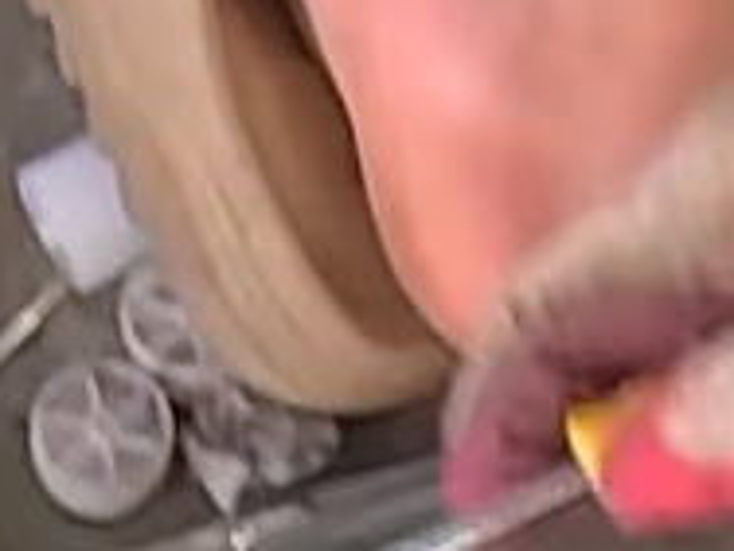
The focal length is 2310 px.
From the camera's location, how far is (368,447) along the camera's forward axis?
576 millimetres

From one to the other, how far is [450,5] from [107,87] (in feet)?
0.304

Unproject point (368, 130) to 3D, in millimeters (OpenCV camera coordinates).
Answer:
(0, -33, 524)

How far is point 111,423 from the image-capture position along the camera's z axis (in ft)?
1.850

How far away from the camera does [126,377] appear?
56.7cm

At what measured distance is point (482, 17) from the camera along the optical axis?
50.9 cm

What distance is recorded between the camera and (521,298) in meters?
0.430

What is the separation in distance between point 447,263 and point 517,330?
0.267 ft

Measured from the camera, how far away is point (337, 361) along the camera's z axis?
0.546 meters

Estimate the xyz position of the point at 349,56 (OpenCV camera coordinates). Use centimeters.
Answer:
(-0.4, -5.0, 52.8)

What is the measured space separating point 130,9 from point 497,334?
0.511 ft

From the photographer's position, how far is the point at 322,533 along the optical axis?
570mm

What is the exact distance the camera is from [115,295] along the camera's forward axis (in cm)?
59.3

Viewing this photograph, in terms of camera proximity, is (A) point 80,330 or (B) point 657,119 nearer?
(B) point 657,119

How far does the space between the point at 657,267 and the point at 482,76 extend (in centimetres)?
10.4

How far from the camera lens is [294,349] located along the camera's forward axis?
545mm

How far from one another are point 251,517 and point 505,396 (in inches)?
5.63

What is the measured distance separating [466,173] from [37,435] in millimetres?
130

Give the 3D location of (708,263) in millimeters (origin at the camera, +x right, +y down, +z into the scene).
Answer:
(60, -2, 413)
